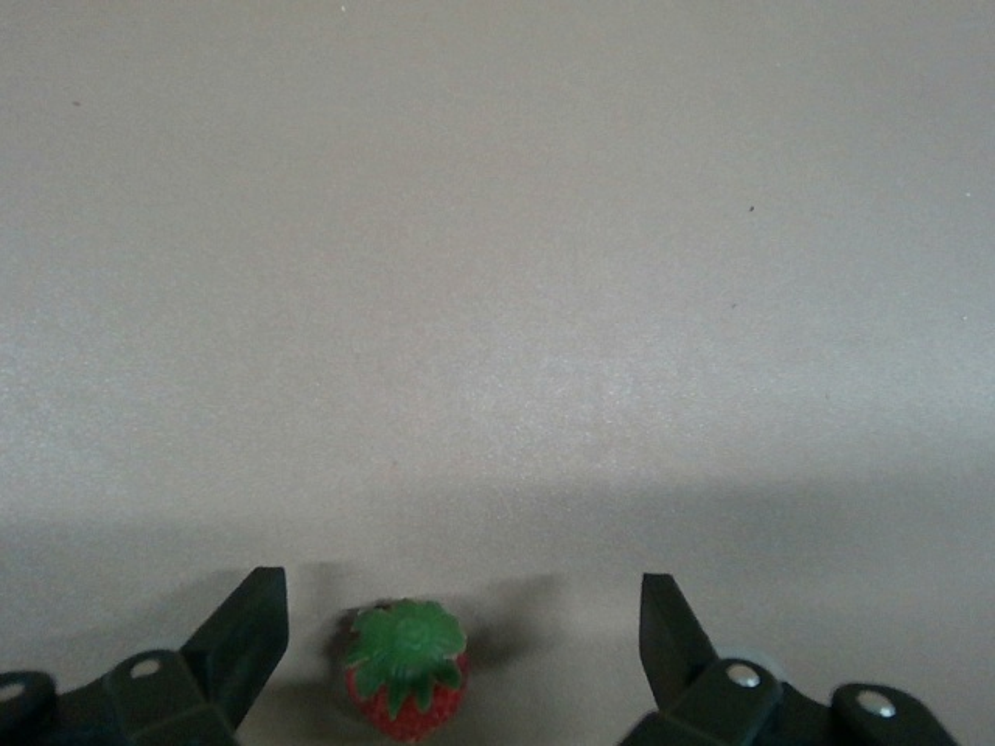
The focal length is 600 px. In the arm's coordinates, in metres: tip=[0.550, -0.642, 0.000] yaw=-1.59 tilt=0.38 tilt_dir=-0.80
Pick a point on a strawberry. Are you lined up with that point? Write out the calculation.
Strawberry: pixel (406, 659)
Spot straight below the gripper: (461, 604)
Gap right in the picture ~ -0.018 m
Gap up in the picture ~ -0.009 m
Picture right, in the arm's axes = (cos(yaw), sin(yaw)) = (cos(-1.59), sin(-1.59)) = (-0.019, -1.000)
Picture up, in the arm's axes = (-sin(yaw), cos(yaw)) = (1.000, -0.019)
Move = gap right * picture right + gap up * picture up = -0.018 * (-0.019, -1.000) + (-0.009) * (1.000, -0.019) = (-0.009, 0.018) m
New position = tip + move = (0.550, -0.642) + (-0.009, 0.018) = (0.541, -0.624) m
Distance to move = sqrt((-0.009)**2 + 0.018**2) = 0.02012 m
Lined up (within 0.02 m)? 0.02012 >= 0.02, so no
